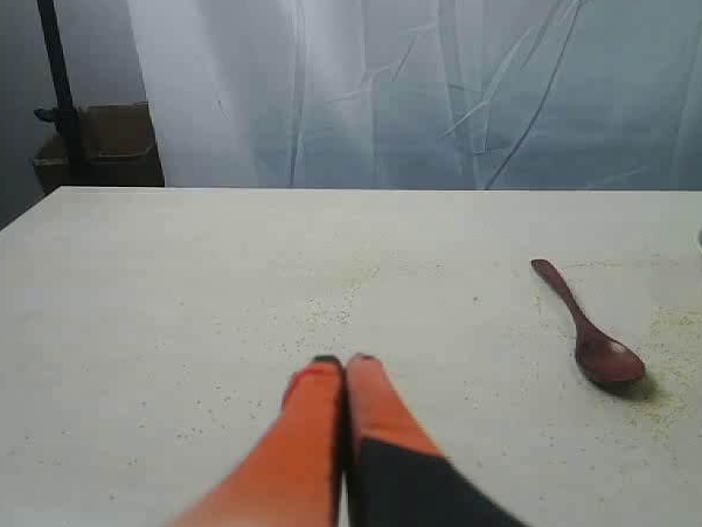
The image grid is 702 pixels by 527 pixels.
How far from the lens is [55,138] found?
0.802 metres

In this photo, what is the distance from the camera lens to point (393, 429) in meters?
0.088

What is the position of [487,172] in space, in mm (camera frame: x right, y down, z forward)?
(196, -131, 825)

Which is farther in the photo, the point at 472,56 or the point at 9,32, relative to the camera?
the point at 9,32

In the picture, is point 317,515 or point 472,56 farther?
point 472,56

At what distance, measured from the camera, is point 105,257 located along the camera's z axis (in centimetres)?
57.0

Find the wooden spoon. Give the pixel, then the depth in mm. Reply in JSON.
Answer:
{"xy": [588, 327], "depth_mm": 440}

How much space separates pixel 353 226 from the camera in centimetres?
61.5

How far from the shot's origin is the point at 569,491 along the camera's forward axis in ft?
1.082

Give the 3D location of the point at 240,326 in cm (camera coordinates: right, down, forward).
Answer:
(-9.0, 5.1, 46.7)

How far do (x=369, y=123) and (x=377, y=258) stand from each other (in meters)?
0.312

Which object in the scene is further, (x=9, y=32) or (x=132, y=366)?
(x=9, y=32)

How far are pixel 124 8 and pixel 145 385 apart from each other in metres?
0.600

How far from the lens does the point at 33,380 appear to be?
419mm

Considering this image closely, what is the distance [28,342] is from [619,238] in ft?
1.770

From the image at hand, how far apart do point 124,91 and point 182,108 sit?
0.131 m

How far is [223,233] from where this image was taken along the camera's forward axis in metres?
0.611

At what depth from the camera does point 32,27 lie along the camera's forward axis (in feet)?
2.720
